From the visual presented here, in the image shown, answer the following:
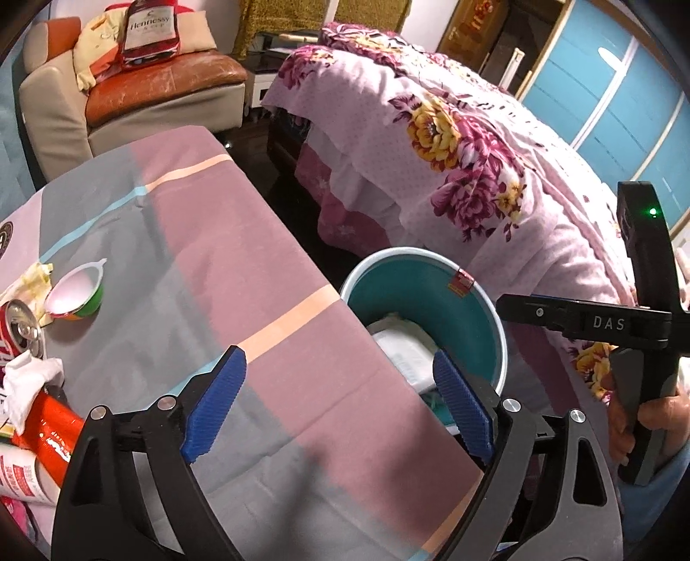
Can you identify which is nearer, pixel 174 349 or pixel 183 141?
pixel 174 349

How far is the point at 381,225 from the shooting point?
0.536 meters

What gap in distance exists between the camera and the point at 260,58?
1.112 meters

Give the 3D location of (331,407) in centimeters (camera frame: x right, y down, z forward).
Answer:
(-0.4, 8.4, 16.4)

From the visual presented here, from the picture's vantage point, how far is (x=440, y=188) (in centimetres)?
35.4

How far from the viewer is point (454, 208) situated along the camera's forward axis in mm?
359

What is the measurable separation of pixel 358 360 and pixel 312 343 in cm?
3.6

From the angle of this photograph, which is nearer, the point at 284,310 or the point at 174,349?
the point at 174,349

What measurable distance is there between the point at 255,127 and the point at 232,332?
138.5cm

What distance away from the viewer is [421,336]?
0.406 m

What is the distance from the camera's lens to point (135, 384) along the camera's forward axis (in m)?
0.132

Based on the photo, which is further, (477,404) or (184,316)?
(184,316)

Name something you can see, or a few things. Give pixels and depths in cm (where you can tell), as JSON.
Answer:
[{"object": "green yoghurt cup", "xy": [76, 296]}, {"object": "red can", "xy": [20, 332]}, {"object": "crumpled tissue", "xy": [26, 384]}, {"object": "floral pink quilt", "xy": [453, 143], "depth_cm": 33.8}, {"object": "armchair", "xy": [142, 91]}]

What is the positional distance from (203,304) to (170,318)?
28 mm

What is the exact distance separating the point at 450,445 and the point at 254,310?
184mm

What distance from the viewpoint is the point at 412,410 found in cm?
17.5

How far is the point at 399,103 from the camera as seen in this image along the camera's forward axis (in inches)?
14.67

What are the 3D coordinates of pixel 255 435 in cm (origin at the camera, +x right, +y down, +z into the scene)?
(-5.1, 9.7, 14.1)
